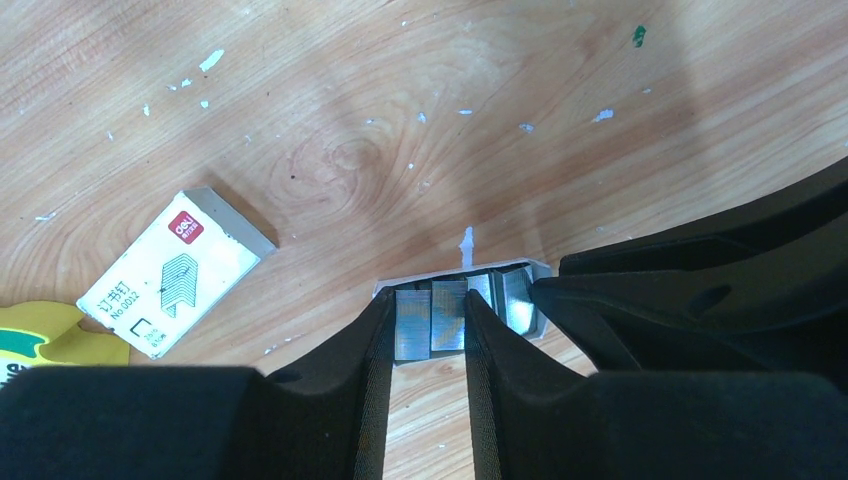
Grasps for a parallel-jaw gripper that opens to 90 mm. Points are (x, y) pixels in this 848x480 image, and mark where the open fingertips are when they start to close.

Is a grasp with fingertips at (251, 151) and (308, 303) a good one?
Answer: No

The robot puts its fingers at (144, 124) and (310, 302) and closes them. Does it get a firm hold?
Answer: Yes

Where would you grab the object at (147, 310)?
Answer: [[119, 210], [245, 318]]

